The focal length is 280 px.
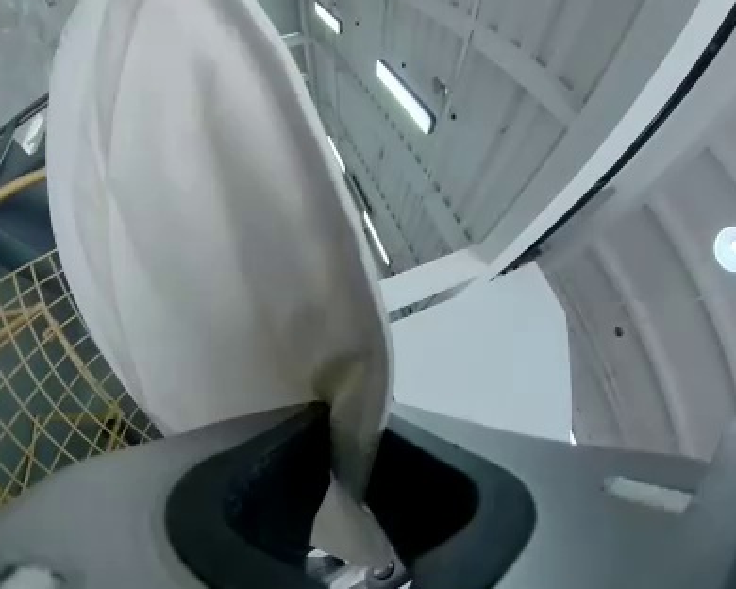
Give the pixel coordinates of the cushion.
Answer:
(200, 167)

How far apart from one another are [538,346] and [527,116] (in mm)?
2552

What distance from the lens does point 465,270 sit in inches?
99.21

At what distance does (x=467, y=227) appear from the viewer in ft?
10.080

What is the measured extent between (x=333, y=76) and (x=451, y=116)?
3423mm

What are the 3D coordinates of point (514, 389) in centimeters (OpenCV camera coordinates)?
(163.8, 107.6, 302.0)

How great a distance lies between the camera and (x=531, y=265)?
3.530 meters

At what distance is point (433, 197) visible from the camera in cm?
333.9

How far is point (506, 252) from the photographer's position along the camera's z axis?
2.263 meters

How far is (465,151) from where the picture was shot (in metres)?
2.534

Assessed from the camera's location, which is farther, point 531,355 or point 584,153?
point 531,355

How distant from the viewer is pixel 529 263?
3.548 metres

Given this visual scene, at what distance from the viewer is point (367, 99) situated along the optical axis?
3895mm

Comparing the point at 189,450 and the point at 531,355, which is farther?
the point at 531,355

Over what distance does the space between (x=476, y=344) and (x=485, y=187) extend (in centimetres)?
167.6

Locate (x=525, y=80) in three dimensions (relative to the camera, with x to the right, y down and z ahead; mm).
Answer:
(993, -1263, 1363)

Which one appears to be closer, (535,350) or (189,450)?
(189,450)

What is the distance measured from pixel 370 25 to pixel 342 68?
1397 mm
